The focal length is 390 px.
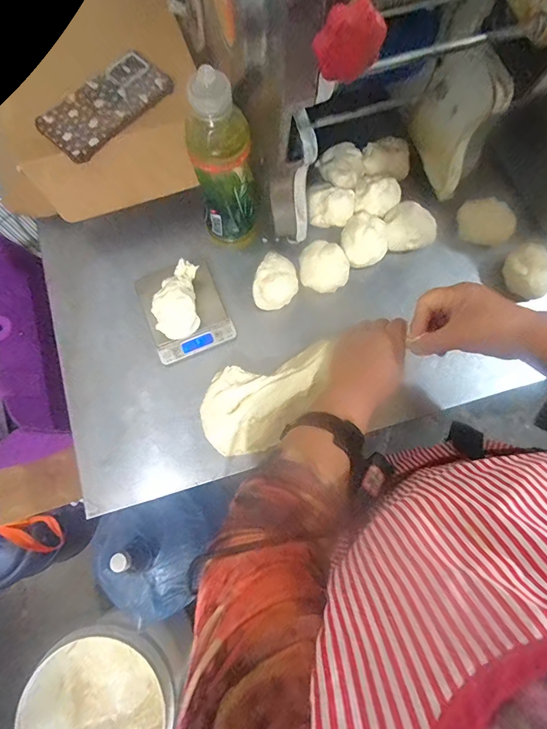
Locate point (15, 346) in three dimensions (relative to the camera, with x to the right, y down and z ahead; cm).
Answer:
(-35.3, -2.5, 53.6)

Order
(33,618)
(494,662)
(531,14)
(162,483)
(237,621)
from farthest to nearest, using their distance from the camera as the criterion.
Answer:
(33,618), (162,483), (531,14), (237,621), (494,662)

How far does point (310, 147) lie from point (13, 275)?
1.503ft

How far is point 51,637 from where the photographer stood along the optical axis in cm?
121.7

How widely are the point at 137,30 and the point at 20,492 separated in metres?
0.71

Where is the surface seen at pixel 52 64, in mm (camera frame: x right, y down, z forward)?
(-309, -419, 547)

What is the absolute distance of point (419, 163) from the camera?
58.3 centimetres

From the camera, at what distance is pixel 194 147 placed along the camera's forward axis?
392 mm

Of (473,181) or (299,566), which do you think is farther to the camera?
(473,181)

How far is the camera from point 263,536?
291 millimetres

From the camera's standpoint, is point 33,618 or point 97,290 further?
point 33,618

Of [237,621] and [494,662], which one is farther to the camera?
[237,621]

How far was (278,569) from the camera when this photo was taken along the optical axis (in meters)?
0.26

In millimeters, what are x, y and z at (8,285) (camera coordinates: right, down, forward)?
(-378, -112, 557)

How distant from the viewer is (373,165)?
0.55 m

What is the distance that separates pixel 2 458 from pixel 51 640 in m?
1.03

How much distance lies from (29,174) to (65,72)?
18.1cm

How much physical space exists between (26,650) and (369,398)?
4.673ft

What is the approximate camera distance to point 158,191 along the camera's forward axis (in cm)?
52.2

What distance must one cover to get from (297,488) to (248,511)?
0.04 meters

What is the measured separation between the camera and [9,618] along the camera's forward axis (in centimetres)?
118.6

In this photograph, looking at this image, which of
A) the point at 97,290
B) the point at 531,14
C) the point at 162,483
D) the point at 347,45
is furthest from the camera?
the point at 97,290

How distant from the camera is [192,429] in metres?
0.51
